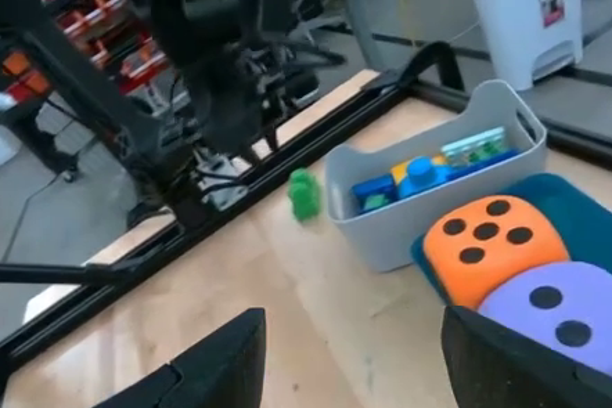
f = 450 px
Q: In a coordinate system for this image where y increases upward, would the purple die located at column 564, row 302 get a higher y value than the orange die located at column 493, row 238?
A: no
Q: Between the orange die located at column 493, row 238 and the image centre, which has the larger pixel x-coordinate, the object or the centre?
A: the object
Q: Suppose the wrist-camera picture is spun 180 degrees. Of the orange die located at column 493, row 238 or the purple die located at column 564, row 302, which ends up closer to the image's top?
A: the purple die
